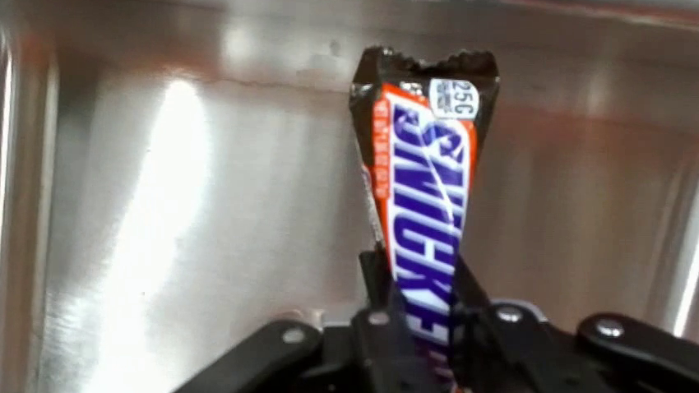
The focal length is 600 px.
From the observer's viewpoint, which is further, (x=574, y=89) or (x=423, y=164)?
(x=574, y=89)

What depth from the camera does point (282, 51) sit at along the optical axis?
319 millimetres

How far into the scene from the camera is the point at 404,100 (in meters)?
0.16

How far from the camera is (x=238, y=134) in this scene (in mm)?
328

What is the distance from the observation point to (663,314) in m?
0.29

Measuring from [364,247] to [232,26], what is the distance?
13.6 centimetres

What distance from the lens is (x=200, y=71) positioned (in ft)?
1.07

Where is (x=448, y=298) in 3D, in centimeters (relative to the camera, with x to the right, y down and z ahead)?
(2.4, 2.5, 15.1)

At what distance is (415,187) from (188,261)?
0.21m

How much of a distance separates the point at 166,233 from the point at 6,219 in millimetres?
86

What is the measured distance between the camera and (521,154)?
1.015 feet

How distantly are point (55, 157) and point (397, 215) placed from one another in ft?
0.85

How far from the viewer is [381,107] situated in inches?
6.21

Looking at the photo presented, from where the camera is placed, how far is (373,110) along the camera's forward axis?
0.16 m

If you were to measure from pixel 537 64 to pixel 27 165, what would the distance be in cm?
27.3

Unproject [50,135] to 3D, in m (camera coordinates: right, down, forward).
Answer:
(-0.171, -0.035, 0.335)

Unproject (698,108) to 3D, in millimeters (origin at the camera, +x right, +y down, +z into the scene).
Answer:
(156, -39, 288)

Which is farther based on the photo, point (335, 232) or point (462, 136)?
point (335, 232)

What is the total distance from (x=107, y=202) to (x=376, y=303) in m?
0.25

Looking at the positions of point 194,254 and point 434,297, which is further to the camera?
point 194,254

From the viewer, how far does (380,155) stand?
0.513 ft
